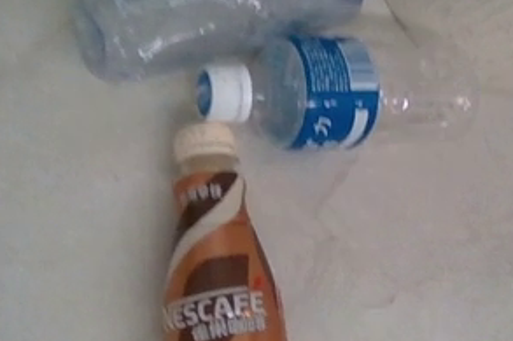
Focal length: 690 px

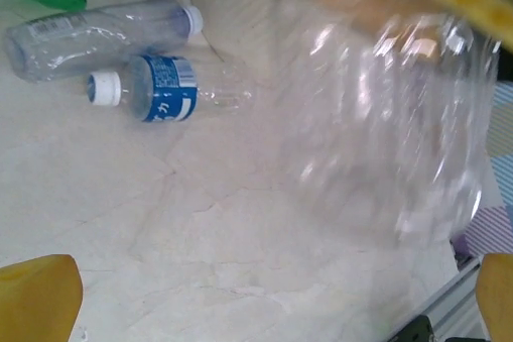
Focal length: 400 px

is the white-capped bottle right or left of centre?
Left
